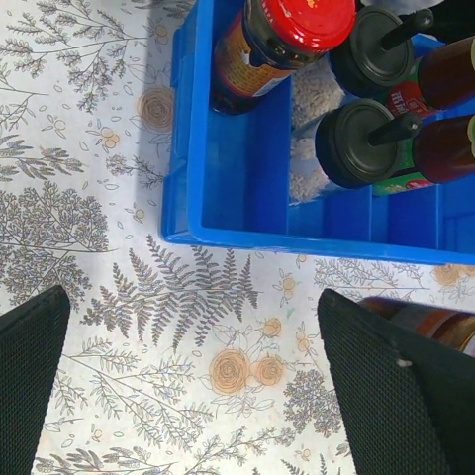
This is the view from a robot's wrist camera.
closest to end effector among the red-lidded jar at (281,34) and the blue plastic tray at (453,223)	The red-lidded jar
